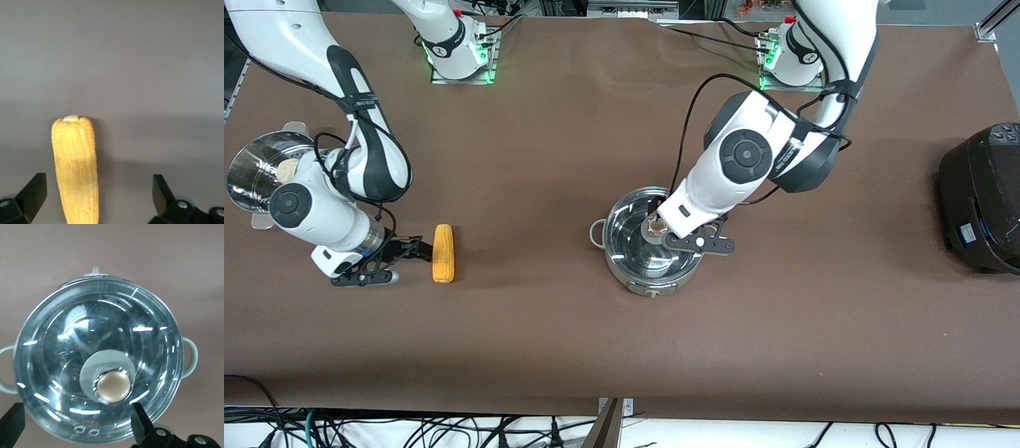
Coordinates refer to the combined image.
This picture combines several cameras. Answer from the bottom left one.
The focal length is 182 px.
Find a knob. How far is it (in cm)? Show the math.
Pixel: (113, 386)
Opposite edges: (101, 398), (125, 374)
Size in pixels = sqrt((125 - 101)^2 + (398 - 374)^2) = 34 px
Real size: about 3.5 cm
Depth = focal length * real size / size in pixels = 182 * 3.5 / 34 = 18.7 cm
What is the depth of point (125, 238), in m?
0.354
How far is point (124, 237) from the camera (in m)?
0.353
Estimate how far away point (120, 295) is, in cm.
24.3
